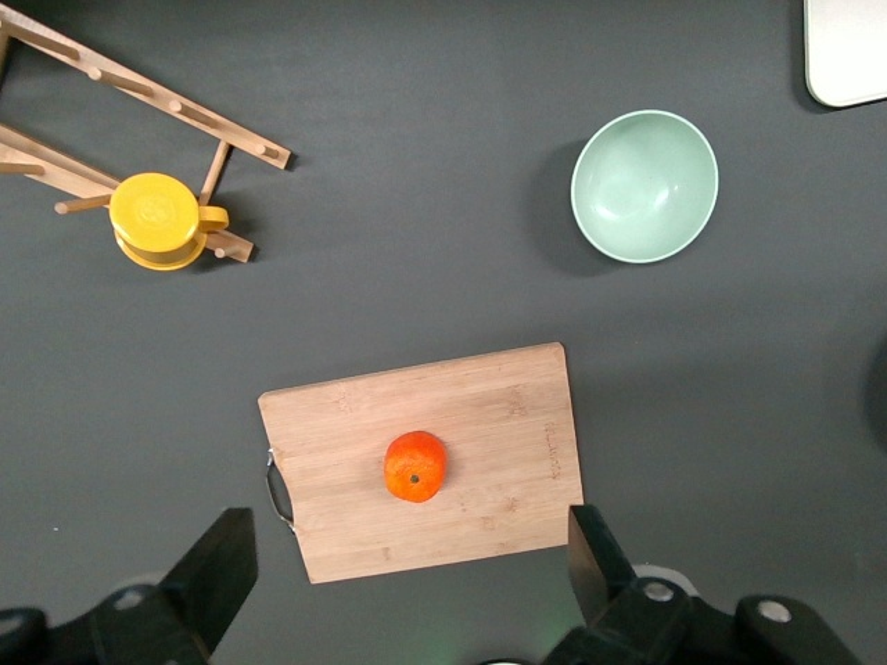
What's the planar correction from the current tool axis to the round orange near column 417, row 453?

Left: 0.020 m, then down: 0.086 m.

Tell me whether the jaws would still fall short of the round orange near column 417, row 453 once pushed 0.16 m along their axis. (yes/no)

Yes.

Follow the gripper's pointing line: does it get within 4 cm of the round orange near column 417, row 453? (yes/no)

No.

